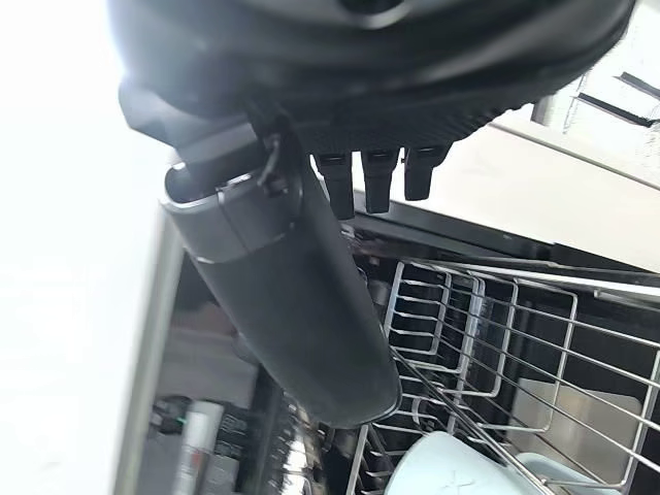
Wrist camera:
1. Quick check: how far is the surface at x=341, y=403 from the surface at x=367, y=147? Answer in centimetres. Leave out the unit.
7.1
2. At what distance from the camera does the surface at x=287, y=261 appear? Answer in centimetres. Leave out the unit.
6.4
3. How far into the scene is the surface at x=327, y=351, counting from the camera? Answer in centimetres. Leave out the unit.
7.9
4. Is the surface at x=341, y=403 more remote from the camera than the surface at x=225, y=301? Yes or no?
yes
5. how far away is the surface at x=225, y=301 from the surface at x=327, y=351
Answer in centimetres. Leave out the unit.
2.8
6. How far does the camera sit from the surface at x=284, y=324? Answer in centimetres. Leave out the unit.
7.2
